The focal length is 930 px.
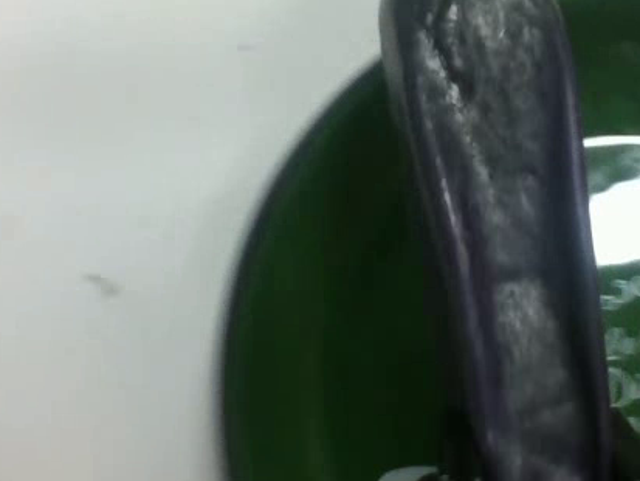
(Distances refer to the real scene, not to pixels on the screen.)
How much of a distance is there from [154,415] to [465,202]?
14.5cm

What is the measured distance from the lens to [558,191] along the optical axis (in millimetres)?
165

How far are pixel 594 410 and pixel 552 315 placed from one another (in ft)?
0.058

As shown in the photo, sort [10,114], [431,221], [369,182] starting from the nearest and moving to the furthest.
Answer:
[431,221]
[369,182]
[10,114]

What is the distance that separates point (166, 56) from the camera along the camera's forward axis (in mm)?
303

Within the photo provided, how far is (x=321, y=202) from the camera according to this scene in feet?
0.844

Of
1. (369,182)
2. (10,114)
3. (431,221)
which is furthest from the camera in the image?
(10,114)

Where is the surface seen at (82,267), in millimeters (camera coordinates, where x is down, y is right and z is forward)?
(8, -71, 288)

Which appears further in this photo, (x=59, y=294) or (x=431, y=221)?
(x=59, y=294)

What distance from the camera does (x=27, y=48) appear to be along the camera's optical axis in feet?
1.021

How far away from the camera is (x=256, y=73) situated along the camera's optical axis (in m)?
0.297

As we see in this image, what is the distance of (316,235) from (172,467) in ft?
0.260

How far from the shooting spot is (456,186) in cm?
16.3

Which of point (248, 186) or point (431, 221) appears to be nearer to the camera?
point (431, 221)

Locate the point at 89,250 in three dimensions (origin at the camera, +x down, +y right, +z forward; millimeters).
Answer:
(3, -70, 289)

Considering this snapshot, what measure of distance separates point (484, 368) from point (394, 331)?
0.105m

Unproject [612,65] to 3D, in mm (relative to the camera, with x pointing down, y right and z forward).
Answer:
(-50, 84, 268)

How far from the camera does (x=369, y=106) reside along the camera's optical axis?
25.7 centimetres

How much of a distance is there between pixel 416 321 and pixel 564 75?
110 mm

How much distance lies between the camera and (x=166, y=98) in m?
0.299

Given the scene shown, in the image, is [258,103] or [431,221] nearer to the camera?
[431,221]

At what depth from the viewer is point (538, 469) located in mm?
155
